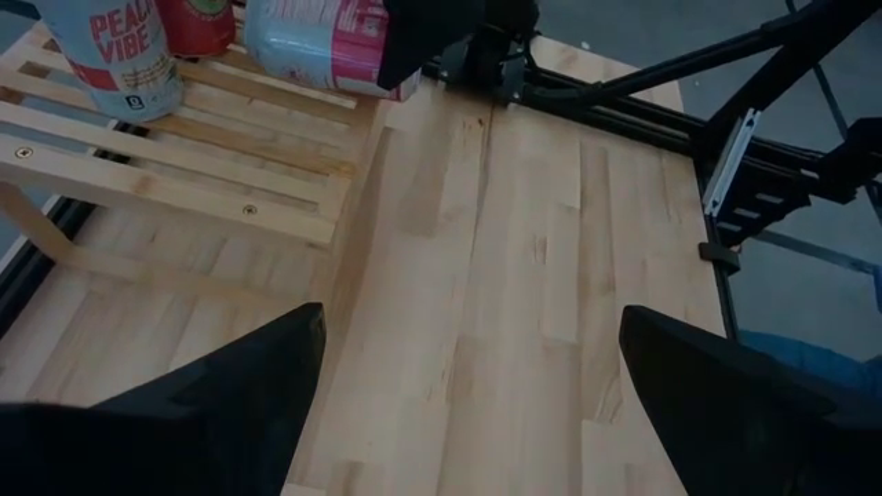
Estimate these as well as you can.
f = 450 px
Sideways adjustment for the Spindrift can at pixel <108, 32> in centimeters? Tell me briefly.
Probably 19.8 cm left.
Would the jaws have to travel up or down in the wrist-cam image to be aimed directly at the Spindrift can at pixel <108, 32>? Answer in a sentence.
Shift up, then it points at the Spindrift can at pixel <108, 32>.
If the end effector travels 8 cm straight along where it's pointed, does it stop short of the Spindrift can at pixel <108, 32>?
yep
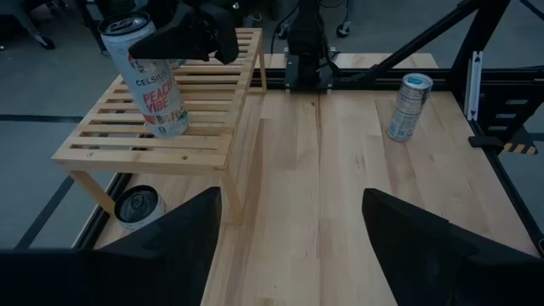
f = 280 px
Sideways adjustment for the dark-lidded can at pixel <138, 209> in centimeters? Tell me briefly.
Probably 17.7 cm left.
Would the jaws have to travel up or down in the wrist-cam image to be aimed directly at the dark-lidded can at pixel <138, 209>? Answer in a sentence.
Shift down, then it points at the dark-lidded can at pixel <138, 209>.
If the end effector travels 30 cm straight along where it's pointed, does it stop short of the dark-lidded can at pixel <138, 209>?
nope
